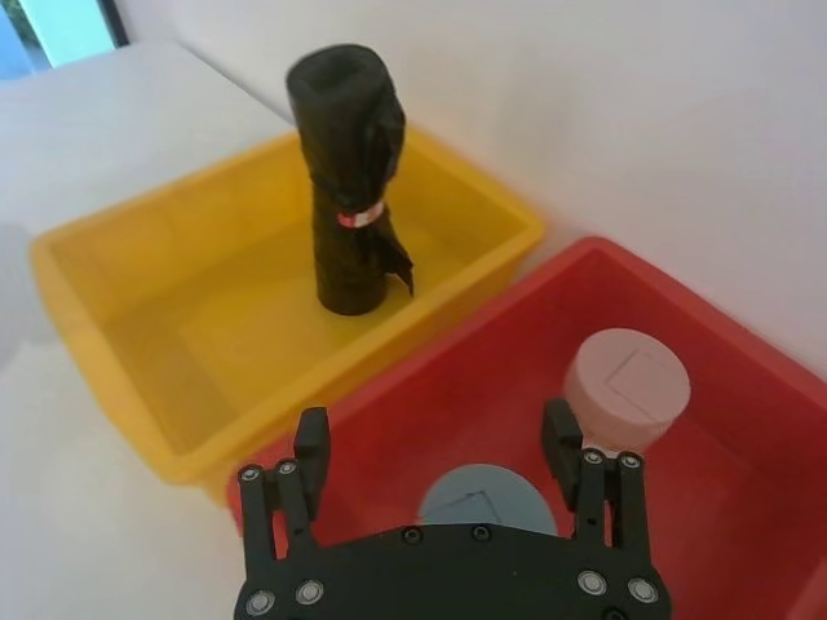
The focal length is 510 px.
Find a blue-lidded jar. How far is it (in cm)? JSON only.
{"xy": [490, 496], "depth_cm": 18.4}
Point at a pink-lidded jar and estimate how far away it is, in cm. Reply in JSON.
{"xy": [627, 389], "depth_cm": 21.6}
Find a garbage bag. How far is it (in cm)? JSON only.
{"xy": [350, 181], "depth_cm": 24.4}
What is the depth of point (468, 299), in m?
0.275
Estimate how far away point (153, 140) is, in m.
0.457
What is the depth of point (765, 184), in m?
0.223
